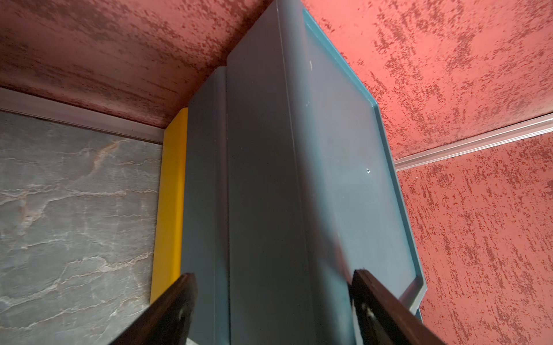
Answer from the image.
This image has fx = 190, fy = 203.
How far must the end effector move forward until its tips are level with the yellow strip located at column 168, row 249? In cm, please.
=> around 7.5 cm
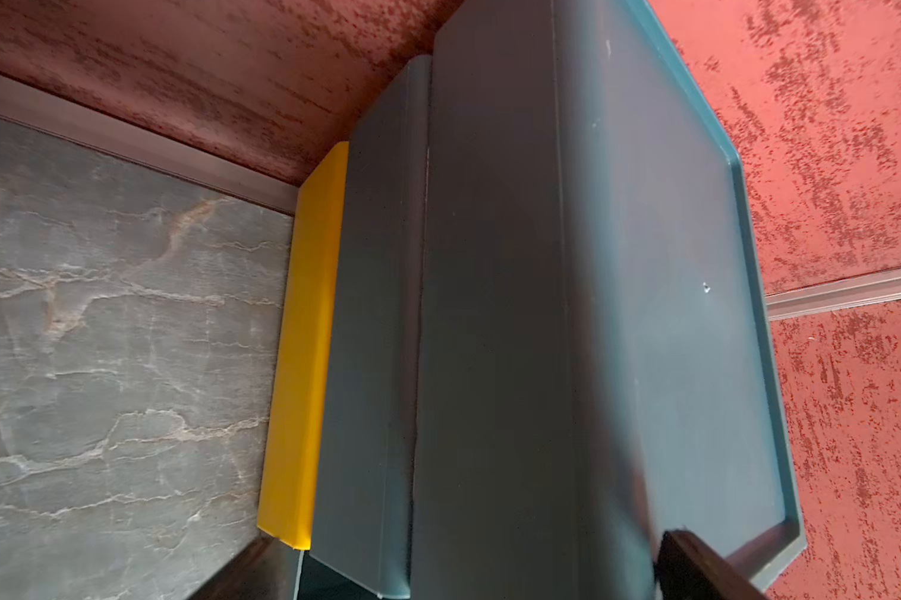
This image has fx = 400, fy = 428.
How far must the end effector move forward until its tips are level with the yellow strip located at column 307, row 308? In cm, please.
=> around 13.8 cm
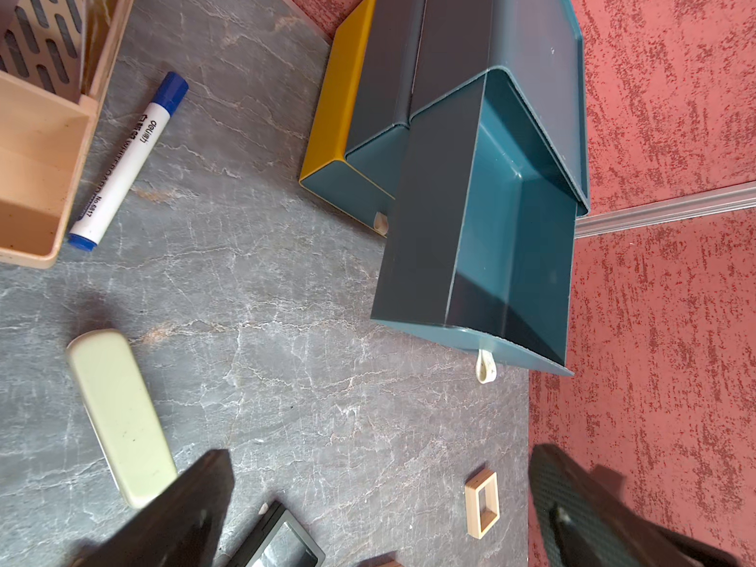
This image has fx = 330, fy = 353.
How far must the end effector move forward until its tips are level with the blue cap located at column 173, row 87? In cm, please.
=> around 22.9 cm
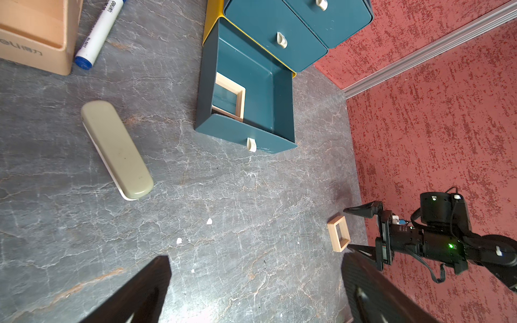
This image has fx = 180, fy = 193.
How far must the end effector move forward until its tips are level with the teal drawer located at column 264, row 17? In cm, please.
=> around 28.1 cm
